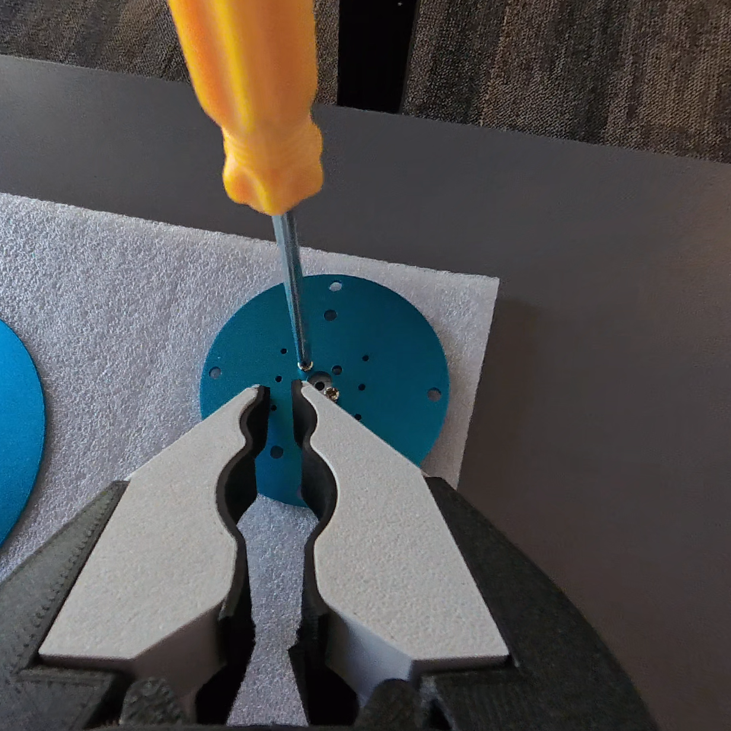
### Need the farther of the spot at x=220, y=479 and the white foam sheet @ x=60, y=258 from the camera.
white foam sheet @ x=60, y=258

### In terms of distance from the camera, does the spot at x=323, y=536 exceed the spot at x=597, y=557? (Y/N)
N.

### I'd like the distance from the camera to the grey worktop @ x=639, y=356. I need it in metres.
0.173

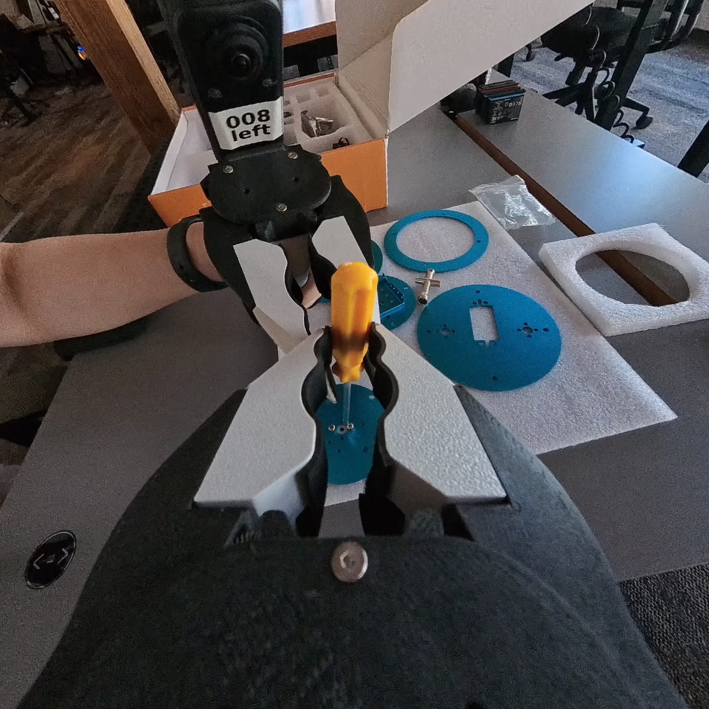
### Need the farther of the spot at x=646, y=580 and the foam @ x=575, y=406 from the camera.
spot at x=646, y=580

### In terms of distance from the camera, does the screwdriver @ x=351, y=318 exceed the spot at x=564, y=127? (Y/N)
N.

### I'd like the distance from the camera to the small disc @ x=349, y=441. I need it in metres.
0.226

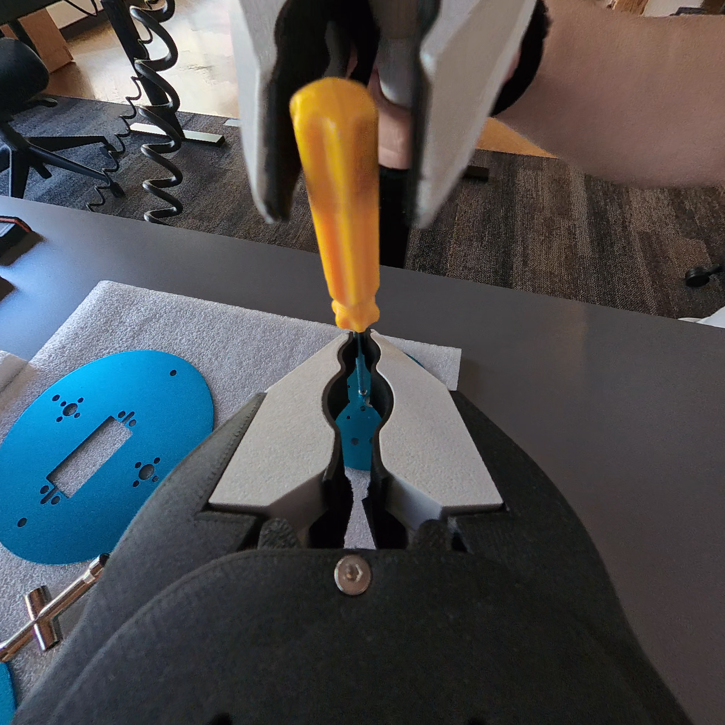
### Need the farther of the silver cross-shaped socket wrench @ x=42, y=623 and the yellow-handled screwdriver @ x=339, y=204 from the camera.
silver cross-shaped socket wrench

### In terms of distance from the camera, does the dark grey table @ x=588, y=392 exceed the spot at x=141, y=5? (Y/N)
N.

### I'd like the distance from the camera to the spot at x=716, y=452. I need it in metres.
0.170

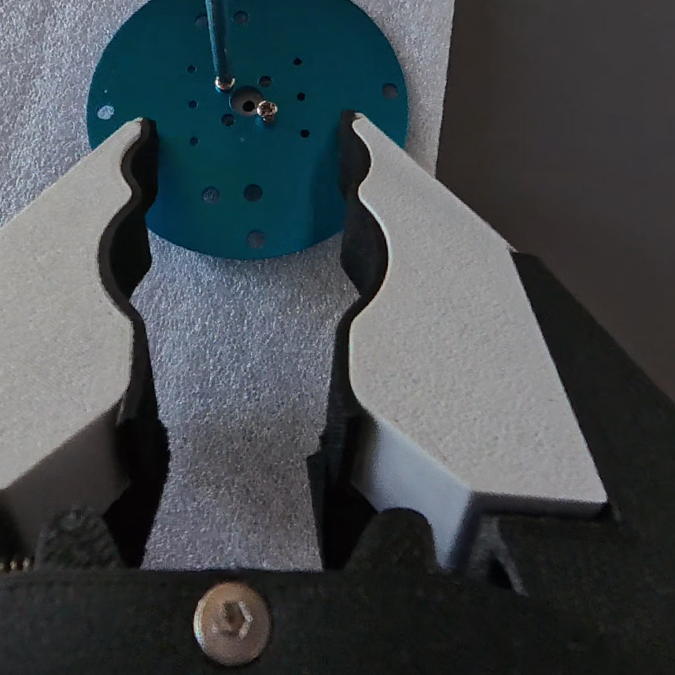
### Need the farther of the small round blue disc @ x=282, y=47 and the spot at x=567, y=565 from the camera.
small round blue disc @ x=282, y=47

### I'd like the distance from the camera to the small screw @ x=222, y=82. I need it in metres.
0.142

